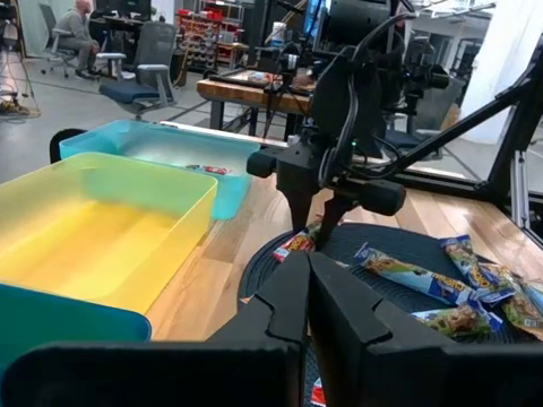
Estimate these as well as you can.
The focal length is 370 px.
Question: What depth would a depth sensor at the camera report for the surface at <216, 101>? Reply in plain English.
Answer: 6.0ft.

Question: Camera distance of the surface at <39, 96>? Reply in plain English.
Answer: I'd estimate 14.1ft.

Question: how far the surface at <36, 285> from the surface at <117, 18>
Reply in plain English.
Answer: My estimate is 15.7ft.

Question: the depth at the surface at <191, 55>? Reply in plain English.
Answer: Looks like 15.1ft.

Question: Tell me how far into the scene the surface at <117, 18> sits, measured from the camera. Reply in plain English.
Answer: The camera is 14.0ft from the surface at <117, 18>.

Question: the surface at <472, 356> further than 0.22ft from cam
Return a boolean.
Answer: False

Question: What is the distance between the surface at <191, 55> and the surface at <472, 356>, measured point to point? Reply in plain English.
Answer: Looks like 16.6ft.

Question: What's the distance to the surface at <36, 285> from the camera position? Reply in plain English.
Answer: Its depth is about 1.1ft.

